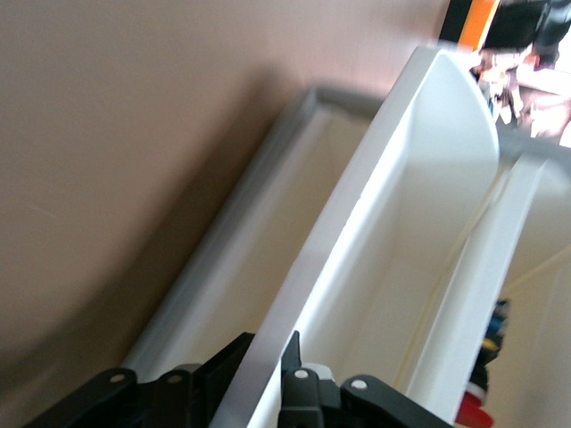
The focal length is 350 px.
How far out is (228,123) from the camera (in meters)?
0.189

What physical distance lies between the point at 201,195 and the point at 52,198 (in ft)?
0.267

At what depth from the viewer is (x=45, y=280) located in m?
0.130

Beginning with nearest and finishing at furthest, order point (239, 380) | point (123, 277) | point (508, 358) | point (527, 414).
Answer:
point (239, 380) → point (123, 277) → point (527, 414) → point (508, 358)

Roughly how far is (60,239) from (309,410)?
10.7 centimetres

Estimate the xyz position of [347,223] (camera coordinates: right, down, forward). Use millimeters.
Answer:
(22, 2, 129)

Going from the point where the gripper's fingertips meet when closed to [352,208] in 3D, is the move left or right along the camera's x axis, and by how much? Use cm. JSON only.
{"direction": "right", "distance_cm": 3.5}

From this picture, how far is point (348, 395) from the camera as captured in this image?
106mm

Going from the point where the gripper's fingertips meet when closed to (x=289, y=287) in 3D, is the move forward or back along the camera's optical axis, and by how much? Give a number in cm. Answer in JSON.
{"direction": "back", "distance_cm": 4.1}

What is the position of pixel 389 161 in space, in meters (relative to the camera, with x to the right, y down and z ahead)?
(0.060, -0.033, 0.205)

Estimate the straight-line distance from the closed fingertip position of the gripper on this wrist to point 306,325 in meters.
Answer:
0.037

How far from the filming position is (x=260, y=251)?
0.705 ft

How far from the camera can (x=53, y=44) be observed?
0.334 ft

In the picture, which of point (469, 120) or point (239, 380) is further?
point (469, 120)

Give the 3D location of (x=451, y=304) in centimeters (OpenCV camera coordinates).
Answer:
(8.4, 4.5, 17.7)

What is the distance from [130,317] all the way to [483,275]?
7.27 inches

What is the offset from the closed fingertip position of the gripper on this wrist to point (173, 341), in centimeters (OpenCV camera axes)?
(-5.1, 0.3, 1.8)

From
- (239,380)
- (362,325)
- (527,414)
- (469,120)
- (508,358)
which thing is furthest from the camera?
(362,325)

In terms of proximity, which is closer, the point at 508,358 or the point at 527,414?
the point at 527,414

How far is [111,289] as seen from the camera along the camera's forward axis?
16.1 centimetres

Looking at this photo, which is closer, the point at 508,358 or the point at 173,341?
the point at 173,341

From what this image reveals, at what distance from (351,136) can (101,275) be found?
0.592ft

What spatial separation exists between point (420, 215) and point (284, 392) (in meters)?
0.198

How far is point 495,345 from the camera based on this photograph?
0.206 metres

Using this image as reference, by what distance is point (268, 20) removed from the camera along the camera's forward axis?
7.20 inches

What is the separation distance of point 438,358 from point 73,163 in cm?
17.7

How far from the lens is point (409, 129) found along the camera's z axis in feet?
0.657
